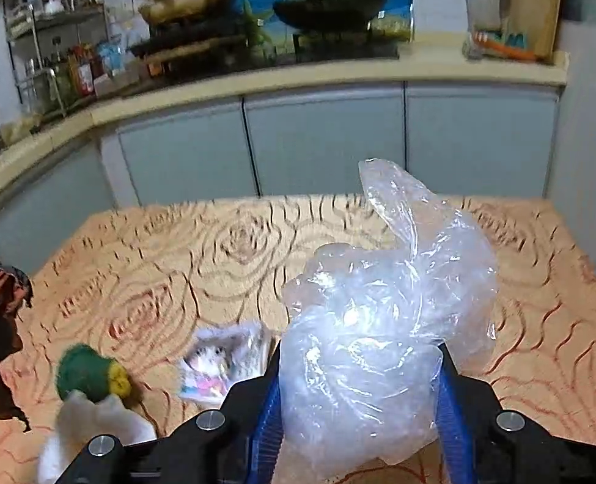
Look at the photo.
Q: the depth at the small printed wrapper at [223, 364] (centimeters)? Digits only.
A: 22.1
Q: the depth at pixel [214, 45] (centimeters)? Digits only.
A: 86.7
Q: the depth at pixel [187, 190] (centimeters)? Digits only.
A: 96.0
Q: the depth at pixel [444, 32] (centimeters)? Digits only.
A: 110.6
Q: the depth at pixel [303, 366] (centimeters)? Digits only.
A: 9.6
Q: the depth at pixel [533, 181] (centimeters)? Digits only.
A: 80.9
